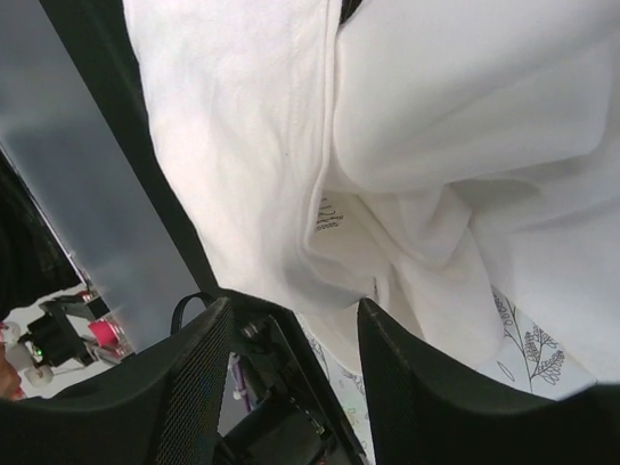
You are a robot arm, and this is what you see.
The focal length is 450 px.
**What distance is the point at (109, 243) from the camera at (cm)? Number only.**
51.4

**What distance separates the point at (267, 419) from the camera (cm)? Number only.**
32.0

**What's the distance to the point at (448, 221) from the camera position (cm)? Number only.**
16.2

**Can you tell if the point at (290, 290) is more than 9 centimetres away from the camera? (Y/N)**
Y

